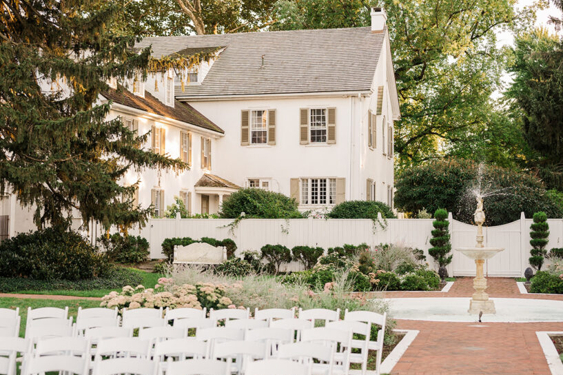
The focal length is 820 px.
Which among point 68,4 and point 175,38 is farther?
point 175,38

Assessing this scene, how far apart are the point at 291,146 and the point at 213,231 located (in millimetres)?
7939

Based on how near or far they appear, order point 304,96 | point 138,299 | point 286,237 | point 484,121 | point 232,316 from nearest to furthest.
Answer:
point 232,316 < point 138,299 < point 286,237 < point 304,96 < point 484,121

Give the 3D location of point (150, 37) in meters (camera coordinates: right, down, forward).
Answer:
(-6.70, -7.67, 41.96)

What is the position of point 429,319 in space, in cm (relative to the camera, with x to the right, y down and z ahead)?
(292, 260, 1632)

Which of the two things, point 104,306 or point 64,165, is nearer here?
point 104,306

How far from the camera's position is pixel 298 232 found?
28.2m

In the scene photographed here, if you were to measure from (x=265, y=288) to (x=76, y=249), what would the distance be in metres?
8.56

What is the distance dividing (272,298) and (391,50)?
32.7 m

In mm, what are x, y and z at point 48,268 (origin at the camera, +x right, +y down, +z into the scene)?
(-6009, 2088, 21230)

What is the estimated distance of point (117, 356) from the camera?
9.89 m

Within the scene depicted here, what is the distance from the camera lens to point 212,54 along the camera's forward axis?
76.5ft

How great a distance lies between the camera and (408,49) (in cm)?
4443

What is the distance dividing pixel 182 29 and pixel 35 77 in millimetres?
31983

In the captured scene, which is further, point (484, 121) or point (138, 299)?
point (484, 121)

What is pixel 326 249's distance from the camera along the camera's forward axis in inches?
1099

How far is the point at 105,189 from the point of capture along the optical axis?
808 inches

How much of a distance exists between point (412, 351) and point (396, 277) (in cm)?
1052

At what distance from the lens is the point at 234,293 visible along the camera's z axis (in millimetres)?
14457

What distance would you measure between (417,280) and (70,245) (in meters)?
9.43

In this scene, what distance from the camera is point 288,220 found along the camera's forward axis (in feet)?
92.4

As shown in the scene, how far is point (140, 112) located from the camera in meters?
29.4

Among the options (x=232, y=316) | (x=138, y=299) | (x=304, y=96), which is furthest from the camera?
(x=304, y=96)
